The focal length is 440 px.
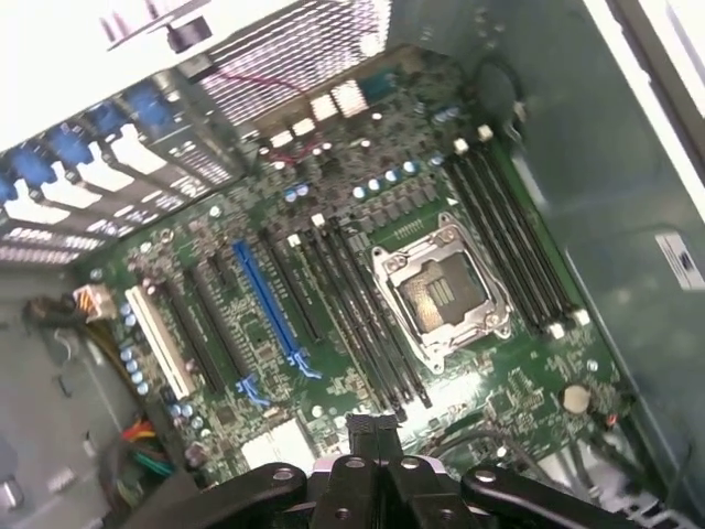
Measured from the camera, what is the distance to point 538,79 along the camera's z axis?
9.53 inches

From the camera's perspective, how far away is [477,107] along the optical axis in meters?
0.321

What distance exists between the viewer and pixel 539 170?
300 millimetres

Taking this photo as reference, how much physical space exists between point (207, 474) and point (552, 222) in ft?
1.018

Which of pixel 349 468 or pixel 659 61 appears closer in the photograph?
pixel 349 468

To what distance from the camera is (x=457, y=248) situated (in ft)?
1.021

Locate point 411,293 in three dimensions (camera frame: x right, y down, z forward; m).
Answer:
(0.043, 0.017, 0.316)

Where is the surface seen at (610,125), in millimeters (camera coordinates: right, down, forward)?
(120, -67, 199)

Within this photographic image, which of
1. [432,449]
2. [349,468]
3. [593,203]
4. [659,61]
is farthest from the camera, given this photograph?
[432,449]

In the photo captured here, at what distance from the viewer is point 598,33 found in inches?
6.90

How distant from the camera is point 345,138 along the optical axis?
0.321m

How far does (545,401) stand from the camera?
1.036 ft

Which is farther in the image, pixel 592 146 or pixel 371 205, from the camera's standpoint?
pixel 371 205

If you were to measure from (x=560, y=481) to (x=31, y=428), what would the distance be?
35.5 cm

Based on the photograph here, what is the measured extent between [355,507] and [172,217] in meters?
0.289

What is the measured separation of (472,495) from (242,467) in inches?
10.50

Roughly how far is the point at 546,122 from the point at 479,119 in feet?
0.232

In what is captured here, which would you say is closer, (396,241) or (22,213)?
(22,213)

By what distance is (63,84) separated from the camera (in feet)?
0.563

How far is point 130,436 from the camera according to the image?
0.905ft

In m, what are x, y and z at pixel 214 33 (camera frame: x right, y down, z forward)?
(-0.055, -0.095, 0.173)

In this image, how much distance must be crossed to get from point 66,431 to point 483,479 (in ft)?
0.825

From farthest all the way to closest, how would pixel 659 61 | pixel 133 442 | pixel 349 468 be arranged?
1. pixel 133 442
2. pixel 659 61
3. pixel 349 468
